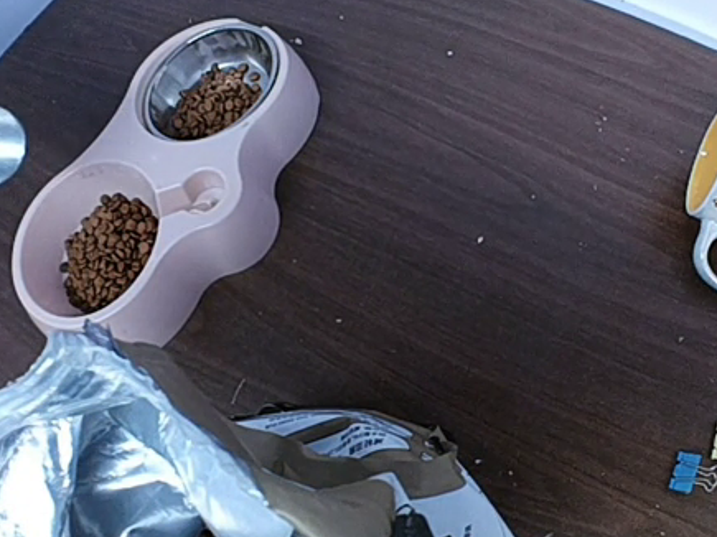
Depth of the surface at (122, 430) from the viewer? Use millimeters. Just the number.
112
Depth reading at the surface at (277, 208)? Use millimeters. Just the number.
414
Say the depth of the surface at (607, 234). Use millimeters. Just the number.
374
depth check: the surface at (449, 340) beyond the surface at (444, 147)? True or false?
False
What distance separates the surface at (552, 407) from the camera? Use millimeters. Just the number.
335
So is the surface at (295, 229) further from the camera than 1000 millimetres, would you say? True or false?
False
Estimate how far the surface at (295, 229) lies from the surface at (449, 340) in the physical scene. Use millimeters. Just the number.
136
